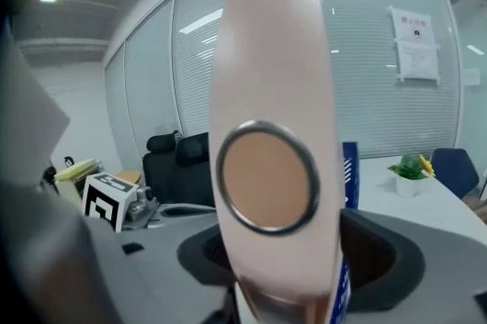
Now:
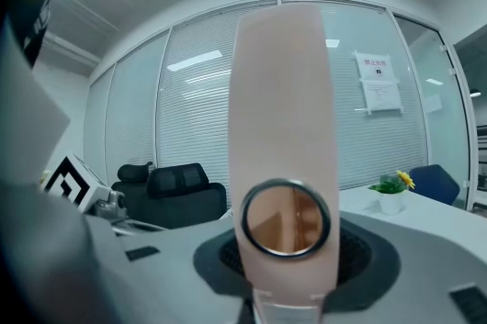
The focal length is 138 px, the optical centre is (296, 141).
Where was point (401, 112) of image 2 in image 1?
[436, 83]
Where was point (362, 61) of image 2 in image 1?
[398, 19]
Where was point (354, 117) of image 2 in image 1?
[384, 82]
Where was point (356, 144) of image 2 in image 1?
[382, 113]
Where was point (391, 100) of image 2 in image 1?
[428, 68]
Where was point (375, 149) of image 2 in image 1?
[402, 120]
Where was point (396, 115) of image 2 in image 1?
[431, 86]
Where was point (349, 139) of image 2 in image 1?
[376, 107]
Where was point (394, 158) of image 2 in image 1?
[421, 132]
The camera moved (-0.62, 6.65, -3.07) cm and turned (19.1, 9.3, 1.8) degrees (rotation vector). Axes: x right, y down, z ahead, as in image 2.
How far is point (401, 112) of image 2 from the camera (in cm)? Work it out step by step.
In image 1: (436, 83)
Lens distortion: too large to triangulate
Depth ≈ 90.8 cm
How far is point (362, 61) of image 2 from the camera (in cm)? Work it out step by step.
In image 1: (398, 19)
Lens distortion: too large to triangulate
Depth ≈ 90.5 cm
